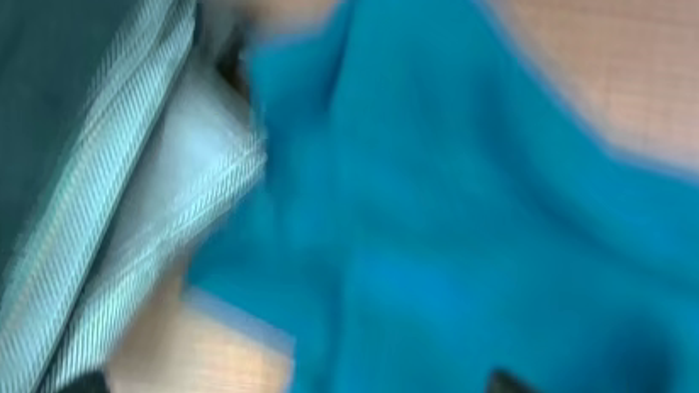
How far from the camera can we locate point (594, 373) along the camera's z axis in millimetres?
303

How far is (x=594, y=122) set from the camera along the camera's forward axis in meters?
0.320

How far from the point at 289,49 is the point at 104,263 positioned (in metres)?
0.146

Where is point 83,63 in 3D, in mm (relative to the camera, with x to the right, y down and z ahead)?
(-98, -49, 195)

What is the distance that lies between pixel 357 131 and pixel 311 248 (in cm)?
6.7

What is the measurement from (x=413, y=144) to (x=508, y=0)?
10.2 centimetres

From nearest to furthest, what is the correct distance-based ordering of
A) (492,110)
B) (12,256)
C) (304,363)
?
(12,256) < (304,363) < (492,110)

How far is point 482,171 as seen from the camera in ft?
1.008

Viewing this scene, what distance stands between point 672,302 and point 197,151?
0.265m

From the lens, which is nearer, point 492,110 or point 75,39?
point 75,39

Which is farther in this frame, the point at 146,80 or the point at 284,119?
the point at 284,119

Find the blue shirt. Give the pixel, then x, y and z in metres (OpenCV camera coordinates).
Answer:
[523, 268], at (0.092, 0.039, 0.304)

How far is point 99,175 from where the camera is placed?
0.205m

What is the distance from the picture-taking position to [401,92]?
11.99 inches

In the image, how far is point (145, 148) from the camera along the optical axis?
0.226 m

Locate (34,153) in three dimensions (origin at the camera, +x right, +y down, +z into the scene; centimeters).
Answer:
(-11.0, -1.5, 18.2)

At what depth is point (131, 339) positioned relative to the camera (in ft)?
0.882

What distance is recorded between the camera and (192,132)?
230 mm
